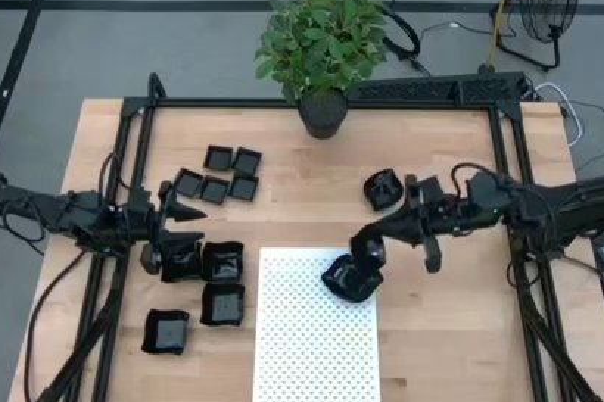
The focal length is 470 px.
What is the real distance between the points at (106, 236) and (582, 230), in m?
0.87
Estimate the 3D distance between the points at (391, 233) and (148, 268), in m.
0.42
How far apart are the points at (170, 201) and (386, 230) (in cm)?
40.0
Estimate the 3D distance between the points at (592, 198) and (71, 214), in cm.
83.4
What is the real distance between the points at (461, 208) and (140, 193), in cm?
54.4
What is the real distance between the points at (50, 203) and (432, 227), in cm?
68.9
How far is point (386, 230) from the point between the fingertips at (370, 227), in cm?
2.7
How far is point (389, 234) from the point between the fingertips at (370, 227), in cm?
3.4
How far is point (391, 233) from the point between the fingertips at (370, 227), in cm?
3.5
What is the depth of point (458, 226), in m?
0.76
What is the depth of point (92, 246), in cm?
91.1
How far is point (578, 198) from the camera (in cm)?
73.3
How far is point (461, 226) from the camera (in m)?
0.76
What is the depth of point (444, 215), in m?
0.72
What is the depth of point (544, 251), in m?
0.91
